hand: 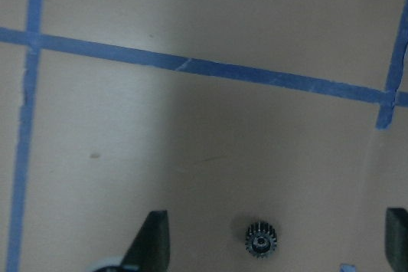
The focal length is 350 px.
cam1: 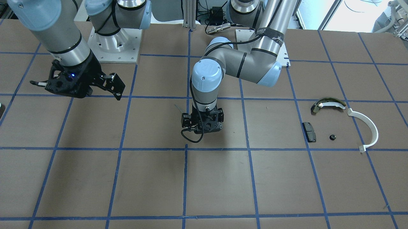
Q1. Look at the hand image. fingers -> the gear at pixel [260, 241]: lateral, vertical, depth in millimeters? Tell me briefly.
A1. Approximately 3mm left, 55mm down and 78mm forward.

